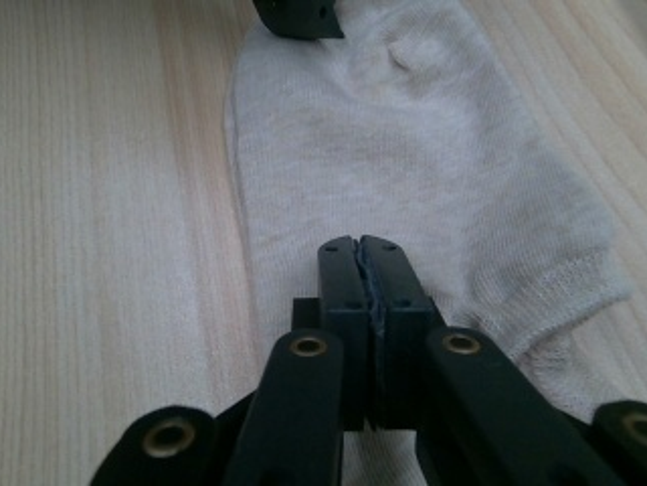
[request] Point x=387, y=444 or point x=132, y=335: which one is farther away from the camera?
[reply] Point x=132, y=335, I'd say.
[request] depth of point x=443, y=239
[reply] It's roughly 10.4 cm from the lens.
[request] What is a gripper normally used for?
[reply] It is used to grasp and hold objects.
[request] How far does point x=25, y=448 lie from the point of view of this shot?
[reply] Depth: 10.5 cm.
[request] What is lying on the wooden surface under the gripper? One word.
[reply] Sock
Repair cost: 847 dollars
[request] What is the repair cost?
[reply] The repair cost is 847 dollars.
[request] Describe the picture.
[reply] A black gripper with closed jaws is over a pale sock lying on a light wooden surface, with part of another black object at the top.
[request] If I'm looking through this camera, how far away is the sock at x=397, y=130?
[reply] That's 12.9 cm.
